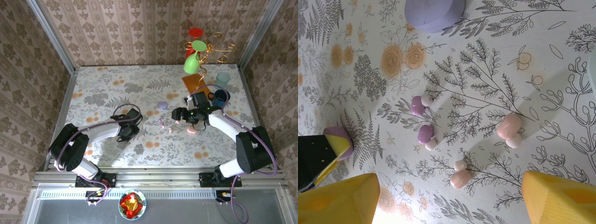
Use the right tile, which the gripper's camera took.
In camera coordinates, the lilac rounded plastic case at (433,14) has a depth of 15.9 cm.
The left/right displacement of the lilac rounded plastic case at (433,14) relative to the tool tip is 1.3 cm left.
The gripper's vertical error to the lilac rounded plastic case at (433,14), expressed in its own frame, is 8.2 cm up.
